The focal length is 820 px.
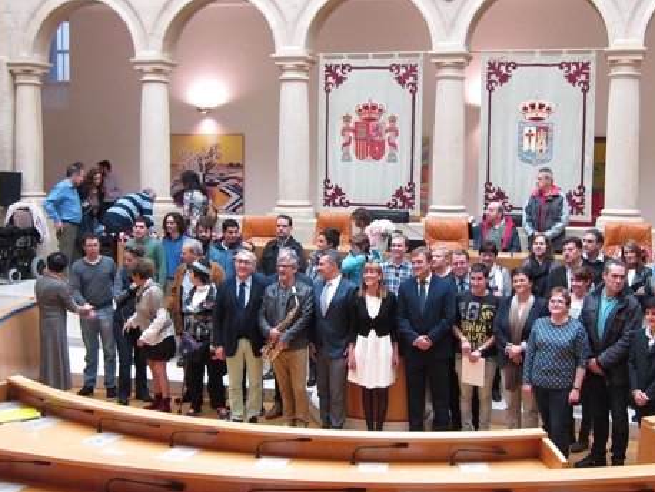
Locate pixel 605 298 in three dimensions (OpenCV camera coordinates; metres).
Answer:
(2.15, 0.41, 6.24)

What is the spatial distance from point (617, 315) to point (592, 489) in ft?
9.57

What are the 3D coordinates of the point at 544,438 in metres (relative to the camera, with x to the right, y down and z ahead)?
(1.18, 1.05, 4.42)

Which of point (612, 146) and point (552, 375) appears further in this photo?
point (612, 146)

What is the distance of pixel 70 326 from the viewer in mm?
11444

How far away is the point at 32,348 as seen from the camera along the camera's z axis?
8.83 meters

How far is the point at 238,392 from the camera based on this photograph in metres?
7.60

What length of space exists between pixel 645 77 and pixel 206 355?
1060 centimetres

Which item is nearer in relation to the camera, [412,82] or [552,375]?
[552,375]

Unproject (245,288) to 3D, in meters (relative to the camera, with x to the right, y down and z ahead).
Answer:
(-0.73, 0.38, 7.44)

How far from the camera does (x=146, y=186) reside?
1377 cm

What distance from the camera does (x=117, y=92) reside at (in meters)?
18.7

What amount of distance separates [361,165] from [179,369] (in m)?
4.95

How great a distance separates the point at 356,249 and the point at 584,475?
4.83 metres

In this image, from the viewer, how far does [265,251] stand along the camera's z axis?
910 centimetres

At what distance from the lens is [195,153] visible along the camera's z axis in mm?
18068

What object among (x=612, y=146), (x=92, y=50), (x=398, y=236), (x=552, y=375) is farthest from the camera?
(x=92, y=50)

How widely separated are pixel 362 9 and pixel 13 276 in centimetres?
835

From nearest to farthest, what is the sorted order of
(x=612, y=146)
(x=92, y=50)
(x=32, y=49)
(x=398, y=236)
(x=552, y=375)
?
(x=552, y=375) → (x=398, y=236) → (x=612, y=146) → (x=32, y=49) → (x=92, y=50)

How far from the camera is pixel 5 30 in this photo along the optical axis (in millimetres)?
14633

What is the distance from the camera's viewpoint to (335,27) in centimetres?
1681

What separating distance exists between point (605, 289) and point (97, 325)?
500 centimetres

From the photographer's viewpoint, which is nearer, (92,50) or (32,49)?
(32,49)
